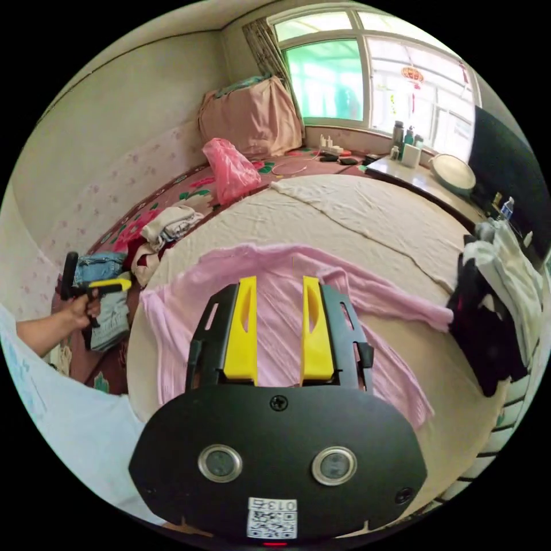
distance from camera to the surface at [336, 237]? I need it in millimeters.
382 millimeters.
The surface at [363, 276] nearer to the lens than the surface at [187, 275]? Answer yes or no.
Yes.
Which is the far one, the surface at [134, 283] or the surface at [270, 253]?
The surface at [134, 283].
